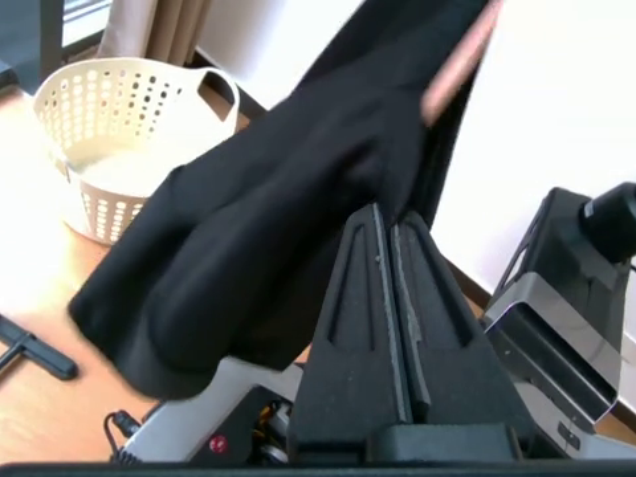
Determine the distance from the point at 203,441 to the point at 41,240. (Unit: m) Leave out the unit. 0.677
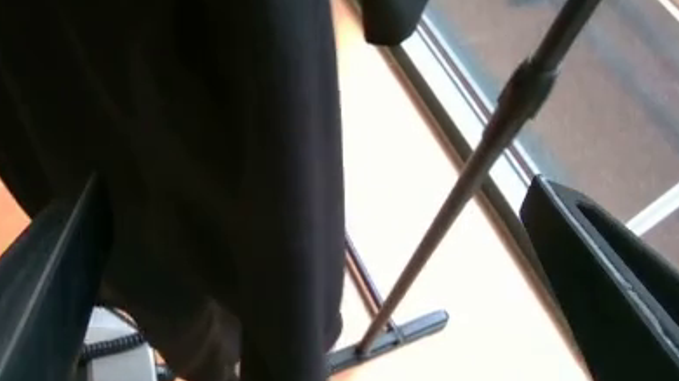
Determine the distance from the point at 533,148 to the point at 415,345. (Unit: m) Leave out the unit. 0.551
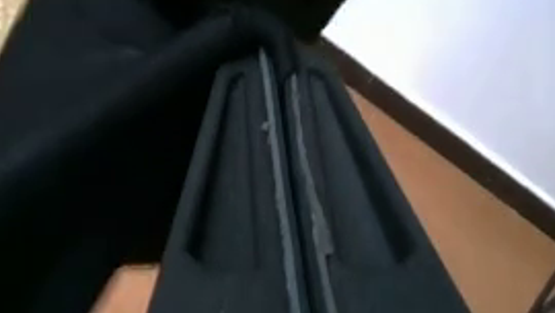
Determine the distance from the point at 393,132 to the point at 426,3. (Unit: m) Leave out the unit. 0.374
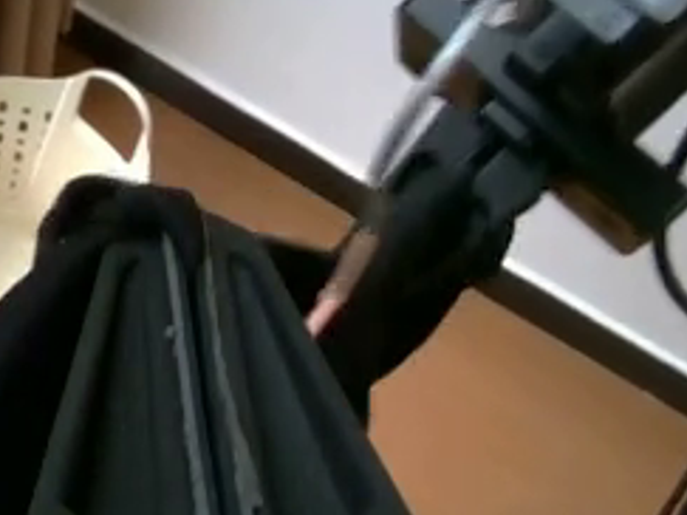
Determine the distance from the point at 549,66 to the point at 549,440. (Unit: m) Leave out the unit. 1.396
